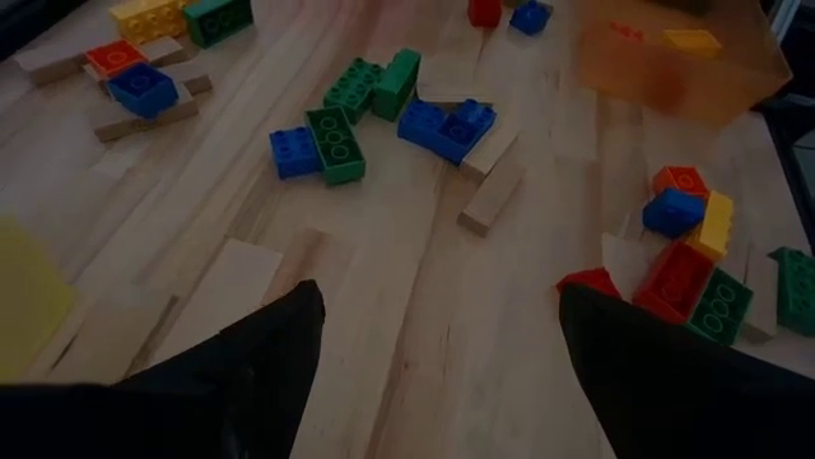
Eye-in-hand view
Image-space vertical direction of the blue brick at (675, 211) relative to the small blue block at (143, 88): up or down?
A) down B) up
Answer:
A
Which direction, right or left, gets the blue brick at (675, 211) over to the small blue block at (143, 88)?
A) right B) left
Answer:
B
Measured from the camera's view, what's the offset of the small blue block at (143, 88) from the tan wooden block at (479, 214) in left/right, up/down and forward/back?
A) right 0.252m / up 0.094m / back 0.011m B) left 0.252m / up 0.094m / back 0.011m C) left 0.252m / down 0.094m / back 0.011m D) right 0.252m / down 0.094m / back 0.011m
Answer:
B
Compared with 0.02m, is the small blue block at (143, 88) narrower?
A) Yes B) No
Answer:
B
